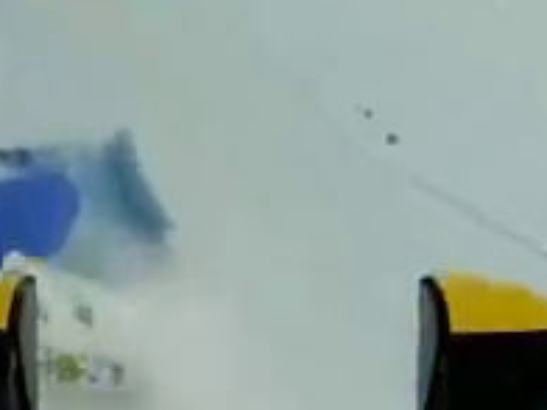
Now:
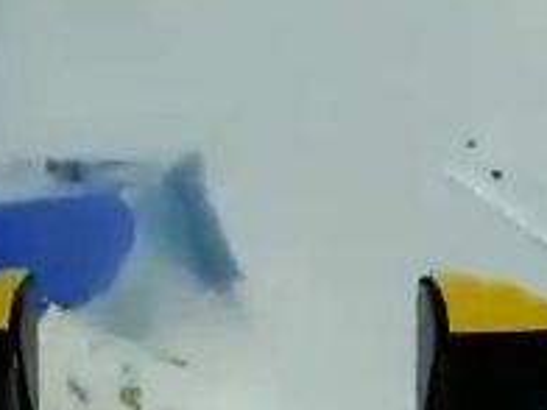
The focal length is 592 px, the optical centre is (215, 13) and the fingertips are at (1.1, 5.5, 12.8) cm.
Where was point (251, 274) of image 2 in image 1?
[182, 225]
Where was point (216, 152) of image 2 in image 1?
[145, 131]
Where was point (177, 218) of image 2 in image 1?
[113, 186]
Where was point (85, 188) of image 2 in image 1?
[33, 170]
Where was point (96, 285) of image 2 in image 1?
[49, 246]
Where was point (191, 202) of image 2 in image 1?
[125, 173]
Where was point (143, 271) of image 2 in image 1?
[88, 232]
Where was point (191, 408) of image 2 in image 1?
[138, 334]
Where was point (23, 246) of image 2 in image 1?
out of view
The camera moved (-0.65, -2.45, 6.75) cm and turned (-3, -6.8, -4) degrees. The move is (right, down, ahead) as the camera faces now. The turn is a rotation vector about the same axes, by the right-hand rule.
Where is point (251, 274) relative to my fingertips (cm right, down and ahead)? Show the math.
Same point in image 1: (182, 225)
Lens distortion: too large to triangulate
Depth by eye ≈ 31.4 cm
Right of the camera ≈ 2.1 cm
Down from the camera ≈ 14.9 cm
Offset = (right, down, depth) - fingertips = (2.1, 14.9, 31.4) - (1.1, 5.5, 12.8) = (1.0, 9.4, 18.6) cm
Between the fingers? no
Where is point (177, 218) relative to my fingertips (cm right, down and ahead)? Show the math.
Same point in image 1: (113, 186)
Lens distortion: small
Without the rotation = (113, 186) rotated by (3, 6.8, 4) degrees = (175, 146)
Shift in y = 146 - 218 = -72 px
Pixels from centre = 146 - 13 = 133 px
Depth = (focal length * move down - pixels from centre * move ahead) / shift = (592 * (-2.45) - 133 * 6.75) / (-72) = (-1450.4 - 897.75) / (-72) = -2348.15 / (-72) = 32.6 cm
Right of the camera ≈ -2.2 cm
Down from the camera ≈ 11.9 cm
Offset = (right, down, depth) - fingertips = (-2.2, 11.9, 32.6) - (1.1, 5.5, 12.8) = (-3.3, 6.4, 19.8) cm
Between the fingers? no
